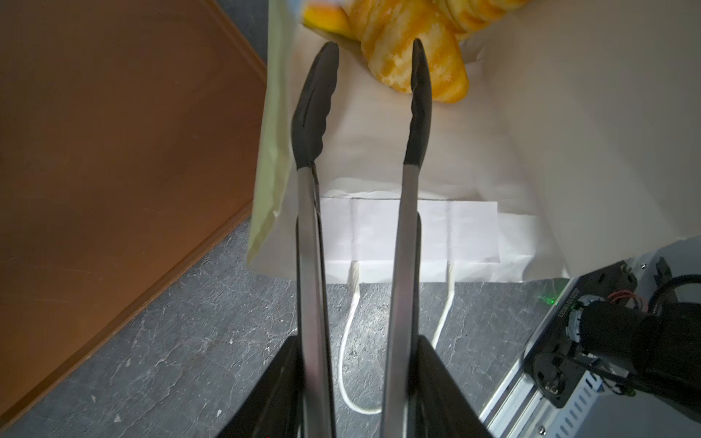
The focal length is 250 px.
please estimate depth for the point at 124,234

roughly 203 mm

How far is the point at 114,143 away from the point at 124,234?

roughly 71 mm

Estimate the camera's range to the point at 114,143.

roughly 203 mm

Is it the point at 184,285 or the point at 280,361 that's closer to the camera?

the point at 280,361

